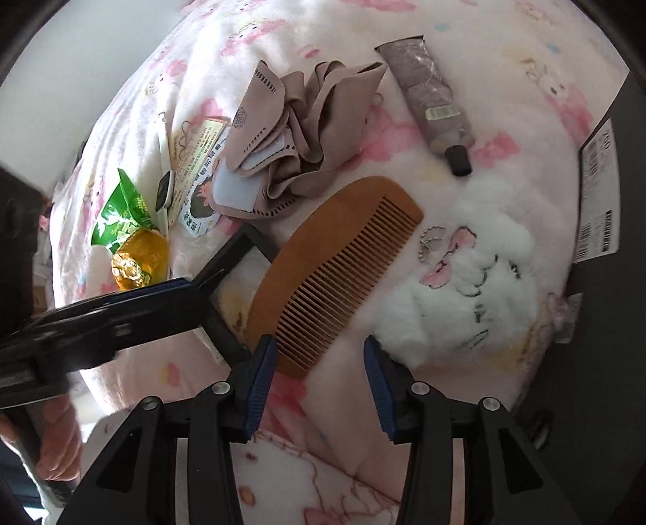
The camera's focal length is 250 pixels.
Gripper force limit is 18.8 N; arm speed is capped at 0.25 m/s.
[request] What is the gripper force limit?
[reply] 18.8 N
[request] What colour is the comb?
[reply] The comb is brown.
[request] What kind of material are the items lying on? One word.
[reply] Fabric
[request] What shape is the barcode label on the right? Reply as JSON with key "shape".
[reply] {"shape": "rectangular"}
[request] Let me know whether the white plush toy at (472,283) is farther from the camera than 40 millimetres.
[reply] yes
